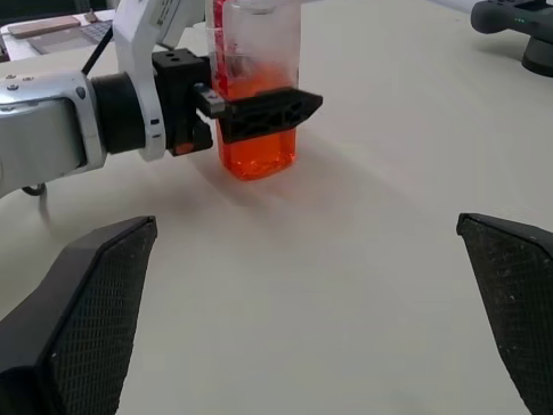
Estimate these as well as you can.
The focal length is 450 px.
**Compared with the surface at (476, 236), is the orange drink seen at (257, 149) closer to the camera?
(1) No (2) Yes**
1

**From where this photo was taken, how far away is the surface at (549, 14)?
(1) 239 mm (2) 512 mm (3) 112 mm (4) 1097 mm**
2

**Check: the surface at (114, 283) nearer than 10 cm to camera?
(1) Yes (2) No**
1

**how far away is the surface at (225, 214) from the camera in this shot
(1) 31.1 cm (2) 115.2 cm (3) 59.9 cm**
1

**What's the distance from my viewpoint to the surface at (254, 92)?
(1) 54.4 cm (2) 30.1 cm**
2

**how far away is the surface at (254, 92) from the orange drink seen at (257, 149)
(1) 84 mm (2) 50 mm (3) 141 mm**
2

